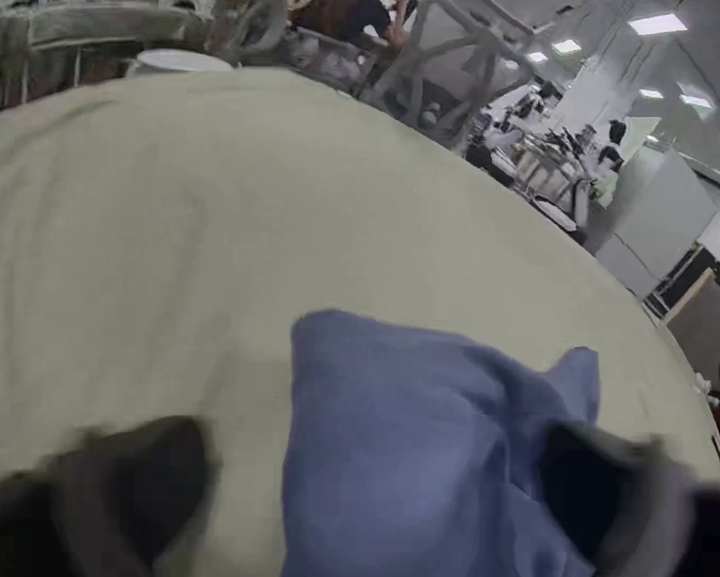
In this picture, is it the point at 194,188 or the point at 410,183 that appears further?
the point at 410,183

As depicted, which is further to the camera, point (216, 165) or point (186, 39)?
point (186, 39)

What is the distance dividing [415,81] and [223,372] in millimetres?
1220

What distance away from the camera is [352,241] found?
0.253 m

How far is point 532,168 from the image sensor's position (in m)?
3.337

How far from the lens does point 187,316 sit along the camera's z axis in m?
0.140

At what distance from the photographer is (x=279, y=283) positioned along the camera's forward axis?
18.4 cm

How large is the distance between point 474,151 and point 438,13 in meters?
2.837

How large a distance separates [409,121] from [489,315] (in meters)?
1.064

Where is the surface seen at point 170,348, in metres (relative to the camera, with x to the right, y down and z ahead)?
(-0.088, 0.028, 0.124)

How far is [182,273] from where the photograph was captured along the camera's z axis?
0.155 metres

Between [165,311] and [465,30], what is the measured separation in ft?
3.748

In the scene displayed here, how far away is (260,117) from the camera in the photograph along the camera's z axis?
38.8 cm

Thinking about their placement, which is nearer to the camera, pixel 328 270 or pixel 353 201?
pixel 328 270

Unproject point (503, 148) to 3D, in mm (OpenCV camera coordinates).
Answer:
(1820, -1784, 3359)

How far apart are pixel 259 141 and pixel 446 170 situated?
1.454 feet

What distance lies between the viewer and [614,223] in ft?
8.259

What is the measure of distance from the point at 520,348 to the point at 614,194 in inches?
154.14

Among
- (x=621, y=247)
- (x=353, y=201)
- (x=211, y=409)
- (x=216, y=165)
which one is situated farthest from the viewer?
(x=621, y=247)

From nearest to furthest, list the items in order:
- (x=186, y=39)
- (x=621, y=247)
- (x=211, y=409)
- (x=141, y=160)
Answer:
(x=211, y=409) → (x=141, y=160) → (x=186, y=39) → (x=621, y=247)

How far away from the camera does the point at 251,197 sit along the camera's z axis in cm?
23.5

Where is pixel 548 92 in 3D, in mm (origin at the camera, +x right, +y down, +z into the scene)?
(2233, -2351, 2689)

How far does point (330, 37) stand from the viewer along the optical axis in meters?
1.027
